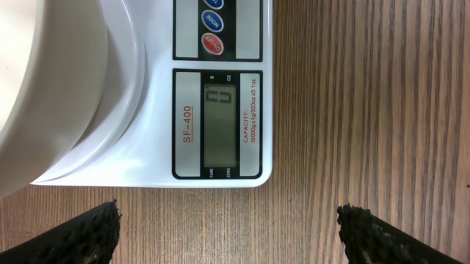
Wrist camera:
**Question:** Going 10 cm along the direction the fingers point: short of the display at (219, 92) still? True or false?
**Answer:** false

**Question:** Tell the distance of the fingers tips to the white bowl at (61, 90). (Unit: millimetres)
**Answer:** 77 mm

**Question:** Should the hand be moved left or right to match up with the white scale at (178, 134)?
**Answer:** left

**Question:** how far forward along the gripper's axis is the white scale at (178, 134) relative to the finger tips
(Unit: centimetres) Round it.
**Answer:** 6 cm

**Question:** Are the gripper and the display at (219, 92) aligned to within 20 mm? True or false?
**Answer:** false

